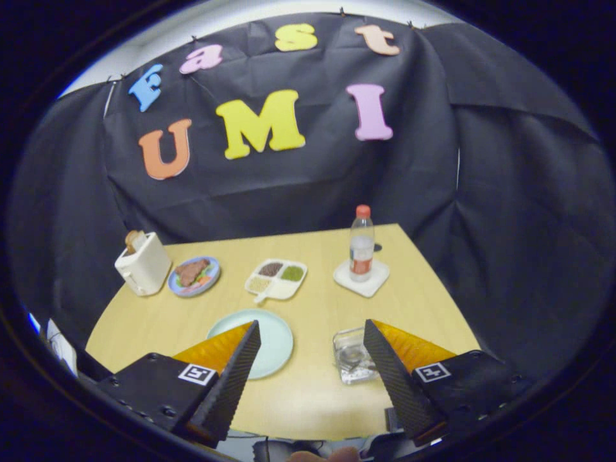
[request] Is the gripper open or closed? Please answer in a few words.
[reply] The gripper is open.
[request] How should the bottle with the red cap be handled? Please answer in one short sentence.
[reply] Grasp it gently around its body and keep it upright.
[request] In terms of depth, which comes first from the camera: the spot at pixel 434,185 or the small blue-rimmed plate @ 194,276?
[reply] Pretty sure it's the small blue-rimmed plate @ 194,276.
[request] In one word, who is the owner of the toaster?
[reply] Unknown
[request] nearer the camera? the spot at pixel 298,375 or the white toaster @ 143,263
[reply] The spot at pixel 298,375 is closest.
